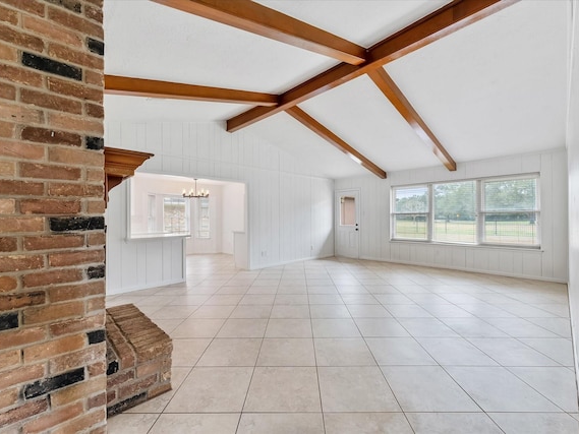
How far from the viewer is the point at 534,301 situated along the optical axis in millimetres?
3624

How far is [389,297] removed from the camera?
3.92m

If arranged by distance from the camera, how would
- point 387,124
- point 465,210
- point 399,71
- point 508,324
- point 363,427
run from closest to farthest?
1. point 363,427
2. point 508,324
3. point 399,71
4. point 387,124
5. point 465,210

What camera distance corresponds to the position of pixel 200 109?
179 inches

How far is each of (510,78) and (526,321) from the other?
9.46ft

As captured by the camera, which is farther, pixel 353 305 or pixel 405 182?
pixel 405 182

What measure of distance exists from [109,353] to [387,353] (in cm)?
212

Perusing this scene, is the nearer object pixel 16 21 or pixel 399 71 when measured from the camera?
pixel 16 21

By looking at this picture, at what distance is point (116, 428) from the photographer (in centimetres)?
156

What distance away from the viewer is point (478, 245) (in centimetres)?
547

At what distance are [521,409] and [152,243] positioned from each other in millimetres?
4953

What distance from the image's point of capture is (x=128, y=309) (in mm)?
2437

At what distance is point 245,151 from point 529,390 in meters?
5.65

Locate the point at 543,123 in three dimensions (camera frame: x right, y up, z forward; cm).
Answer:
(382, 140, 392)

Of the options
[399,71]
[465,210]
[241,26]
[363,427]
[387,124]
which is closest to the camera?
[363,427]

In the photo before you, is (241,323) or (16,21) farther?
(241,323)

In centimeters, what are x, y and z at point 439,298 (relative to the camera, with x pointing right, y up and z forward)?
(219, -119, 385)

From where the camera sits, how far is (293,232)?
23.1 feet

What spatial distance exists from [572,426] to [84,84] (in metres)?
3.07

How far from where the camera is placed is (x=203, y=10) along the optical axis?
2.13 m

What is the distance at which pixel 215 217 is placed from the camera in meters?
9.13

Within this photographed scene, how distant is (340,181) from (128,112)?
5639 mm

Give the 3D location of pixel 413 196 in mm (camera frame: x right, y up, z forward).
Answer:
(3084, 503, 6543)
